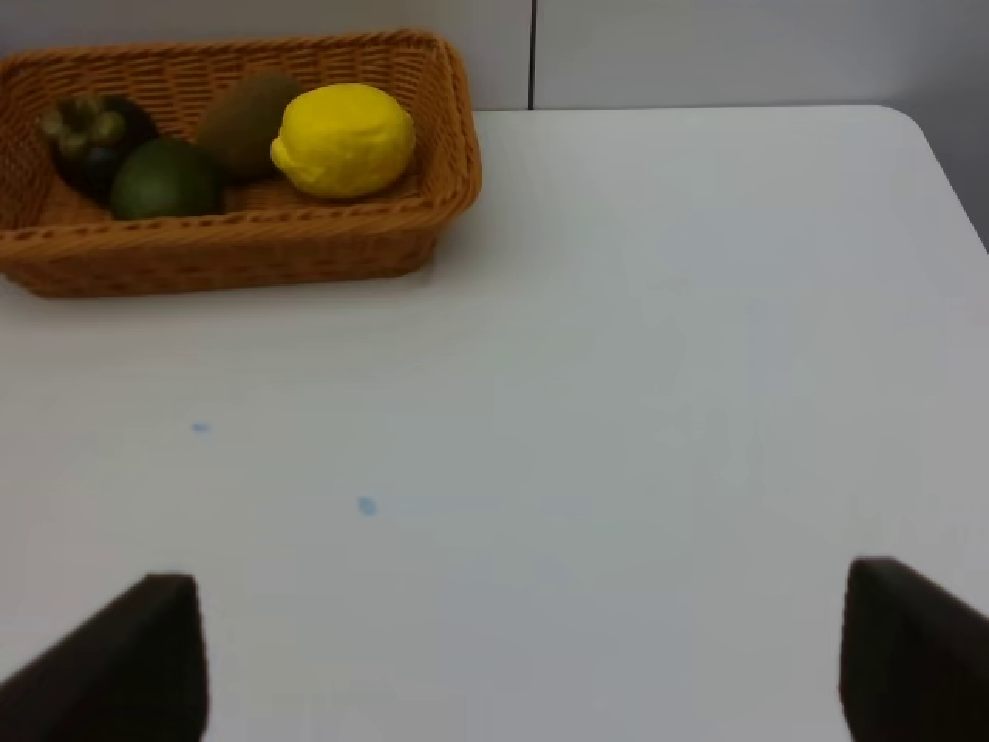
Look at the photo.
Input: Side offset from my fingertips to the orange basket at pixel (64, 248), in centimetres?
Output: Left 21.5 cm.
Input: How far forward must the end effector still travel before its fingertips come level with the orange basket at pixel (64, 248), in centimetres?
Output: 35.7 cm.
